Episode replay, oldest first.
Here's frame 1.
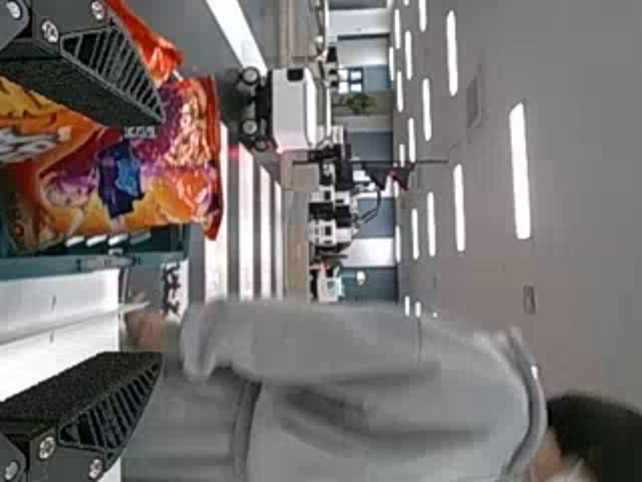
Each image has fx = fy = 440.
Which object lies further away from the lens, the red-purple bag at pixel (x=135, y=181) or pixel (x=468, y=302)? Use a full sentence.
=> When the red-purple bag at pixel (x=135, y=181) and pixel (x=468, y=302) are compared by camera distance, the farther is pixel (x=468, y=302).
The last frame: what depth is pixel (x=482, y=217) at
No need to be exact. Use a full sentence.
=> As far as I can tell, pixel (x=482, y=217) is 18 ft from the camera.
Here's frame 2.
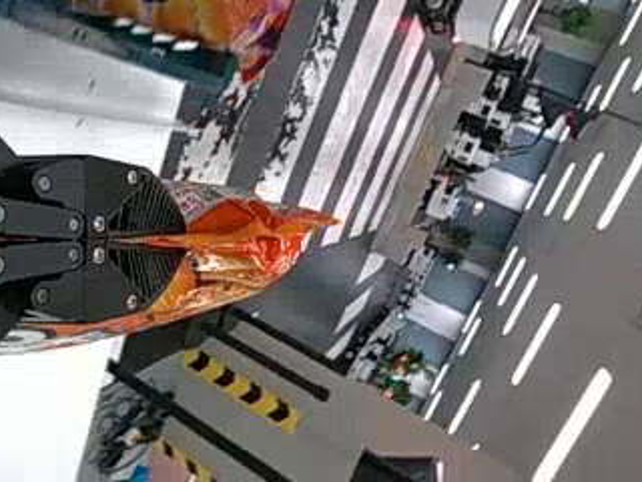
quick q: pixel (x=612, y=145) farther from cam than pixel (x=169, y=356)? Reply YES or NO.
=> YES
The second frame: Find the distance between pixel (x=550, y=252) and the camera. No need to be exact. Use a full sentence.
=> Measured from the camera, pixel (x=550, y=252) is 25 ft away.
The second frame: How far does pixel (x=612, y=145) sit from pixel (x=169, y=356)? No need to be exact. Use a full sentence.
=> The distance separating pixel (x=169, y=356) and pixel (x=612, y=145) is roughly 24 ft.
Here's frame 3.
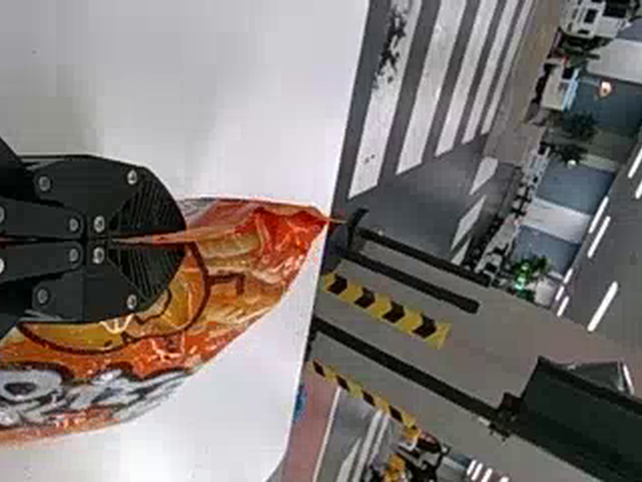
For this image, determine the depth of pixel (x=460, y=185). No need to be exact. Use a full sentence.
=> From the viewpoint of this photo, pixel (x=460, y=185) is 18 ft away.
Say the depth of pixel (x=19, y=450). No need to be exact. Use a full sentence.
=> Along the camera's viewing axis, pixel (x=19, y=450) is 1 ft out.
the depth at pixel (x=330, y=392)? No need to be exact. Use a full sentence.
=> Relative to the camera, pixel (x=330, y=392) sits at a depth of 13 ft.
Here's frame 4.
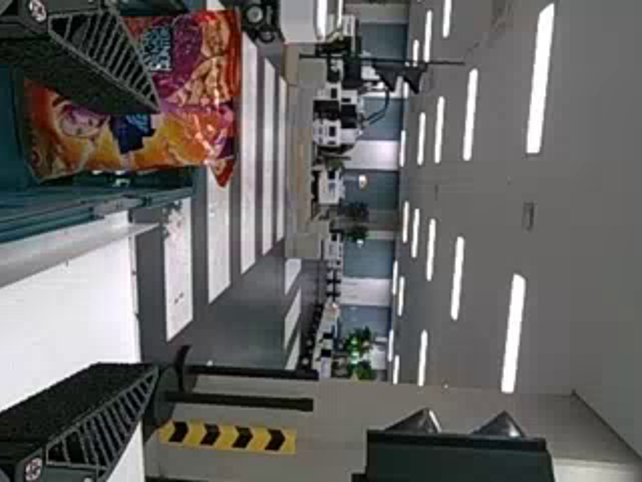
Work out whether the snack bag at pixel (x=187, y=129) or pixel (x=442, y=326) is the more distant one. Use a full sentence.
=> Comparing how far the snack bag at pixel (x=187, y=129) and pixel (x=442, y=326) are from the camera, the farther is pixel (x=442, y=326).
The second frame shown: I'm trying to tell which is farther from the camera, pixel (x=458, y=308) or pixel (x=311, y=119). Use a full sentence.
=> From the camera's viewpoint, the farther of pixel (x=458, y=308) and pixel (x=311, y=119) is pixel (x=458, y=308).
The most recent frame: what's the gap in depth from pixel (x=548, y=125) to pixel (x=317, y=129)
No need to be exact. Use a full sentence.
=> Pixel (x=317, y=129) is more remote from the camera than pixel (x=548, y=125) by 17 ft.
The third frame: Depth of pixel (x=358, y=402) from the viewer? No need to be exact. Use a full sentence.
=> Pixel (x=358, y=402) lies at roughly 17 ft from the camera.
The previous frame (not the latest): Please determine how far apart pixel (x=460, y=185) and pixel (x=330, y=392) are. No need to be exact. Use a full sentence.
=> Pixel (x=330, y=392) lies at a distance from pixel (x=460, y=185) of about 11 ft.
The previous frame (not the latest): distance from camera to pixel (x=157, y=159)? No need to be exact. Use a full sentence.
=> The distance from the camera to pixel (x=157, y=159) is 1 ft.
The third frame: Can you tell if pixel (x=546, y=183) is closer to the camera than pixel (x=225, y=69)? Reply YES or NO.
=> NO
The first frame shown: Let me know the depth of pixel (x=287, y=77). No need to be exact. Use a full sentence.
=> The distance from the camera to pixel (x=287, y=77) comes out to 14 ft.
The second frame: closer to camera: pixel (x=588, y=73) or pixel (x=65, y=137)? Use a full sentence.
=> The nearer to the camera, of pixel (x=588, y=73) and pixel (x=65, y=137), is pixel (x=65, y=137).
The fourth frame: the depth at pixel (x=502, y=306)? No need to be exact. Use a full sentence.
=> The camera sees pixel (x=502, y=306) at a depth of 15 ft.
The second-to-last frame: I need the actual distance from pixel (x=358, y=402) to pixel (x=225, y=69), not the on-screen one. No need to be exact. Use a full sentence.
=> The segment joining pixel (x=358, y=402) and pixel (x=225, y=69) has a length of 17 ft.
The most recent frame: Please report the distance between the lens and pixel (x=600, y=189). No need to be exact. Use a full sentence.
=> In camera coordinates, pixel (x=600, y=189) has a depth of 9 ft.
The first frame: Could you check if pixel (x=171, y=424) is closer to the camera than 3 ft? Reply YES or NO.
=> YES
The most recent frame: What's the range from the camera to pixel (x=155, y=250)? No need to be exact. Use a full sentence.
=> The photo places pixel (x=155, y=250) at a depth of 8 ft.
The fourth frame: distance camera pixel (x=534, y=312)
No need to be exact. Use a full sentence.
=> The estimated depth of pixel (x=534, y=312) from the camera is 12 ft.
